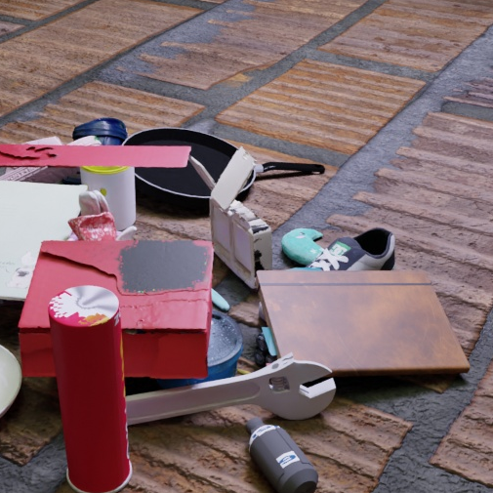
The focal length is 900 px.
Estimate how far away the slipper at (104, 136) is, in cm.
154.1
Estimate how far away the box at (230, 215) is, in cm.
123.1
